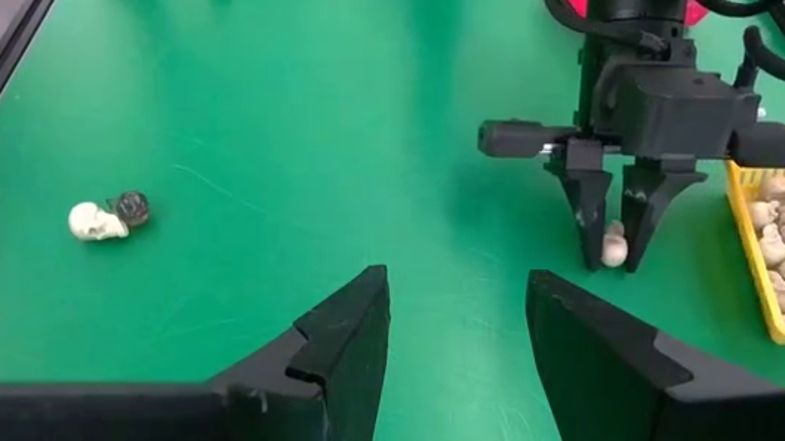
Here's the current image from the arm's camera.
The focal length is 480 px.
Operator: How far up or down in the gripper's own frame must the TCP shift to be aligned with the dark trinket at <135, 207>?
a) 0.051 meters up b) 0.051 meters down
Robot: b
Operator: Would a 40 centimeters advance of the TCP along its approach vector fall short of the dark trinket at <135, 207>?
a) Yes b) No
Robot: b
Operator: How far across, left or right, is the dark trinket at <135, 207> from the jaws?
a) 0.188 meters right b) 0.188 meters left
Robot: b
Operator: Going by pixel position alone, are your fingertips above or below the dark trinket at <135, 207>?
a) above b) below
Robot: b
